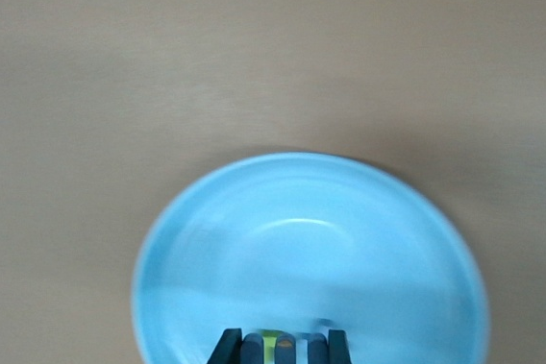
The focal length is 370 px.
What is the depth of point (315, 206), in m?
0.211
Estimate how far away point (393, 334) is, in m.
0.224
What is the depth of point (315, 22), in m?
0.196
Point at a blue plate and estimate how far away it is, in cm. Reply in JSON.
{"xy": [283, 242], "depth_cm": 22.1}
